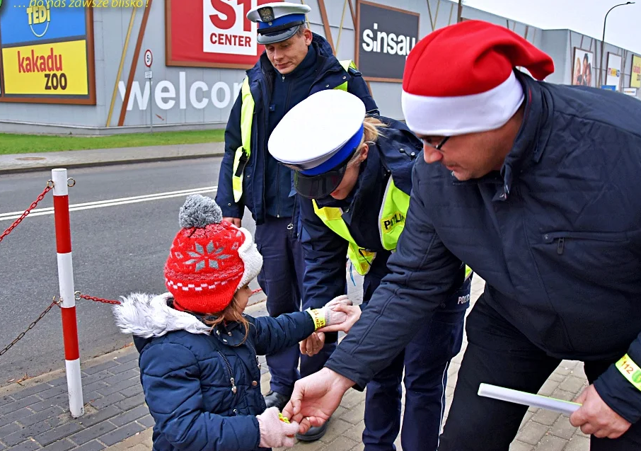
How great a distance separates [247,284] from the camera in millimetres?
2347

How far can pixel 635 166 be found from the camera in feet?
5.50

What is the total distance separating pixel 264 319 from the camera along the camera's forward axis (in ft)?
8.42

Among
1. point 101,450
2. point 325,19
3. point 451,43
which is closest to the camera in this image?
point 451,43

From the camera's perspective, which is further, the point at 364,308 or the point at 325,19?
the point at 325,19

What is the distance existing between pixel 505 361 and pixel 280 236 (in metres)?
1.76

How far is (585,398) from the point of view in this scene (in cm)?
189

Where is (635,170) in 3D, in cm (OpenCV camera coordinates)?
(82, -14, 168)

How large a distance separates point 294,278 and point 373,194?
52.3 inches

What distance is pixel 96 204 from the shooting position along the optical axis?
9.90 metres

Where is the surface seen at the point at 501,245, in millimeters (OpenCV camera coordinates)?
(543, 59, 1928)

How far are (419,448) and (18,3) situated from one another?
2492 centimetres

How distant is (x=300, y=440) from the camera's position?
3383 mm

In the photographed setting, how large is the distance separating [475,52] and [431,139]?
0.92 feet

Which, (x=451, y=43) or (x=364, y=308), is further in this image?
(x=364, y=308)

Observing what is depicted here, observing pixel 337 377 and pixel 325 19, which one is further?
pixel 325 19

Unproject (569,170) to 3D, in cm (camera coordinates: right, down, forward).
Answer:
(68, -15, 174)

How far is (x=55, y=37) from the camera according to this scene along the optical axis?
851 inches

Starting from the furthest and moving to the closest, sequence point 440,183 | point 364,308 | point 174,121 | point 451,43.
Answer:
point 174,121 > point 364,308 > point 440,183 > point 451,43

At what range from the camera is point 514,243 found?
1870 mm

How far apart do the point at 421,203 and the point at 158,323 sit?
38.2 inches

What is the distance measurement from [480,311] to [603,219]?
712 millimetres

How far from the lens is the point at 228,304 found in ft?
7.45
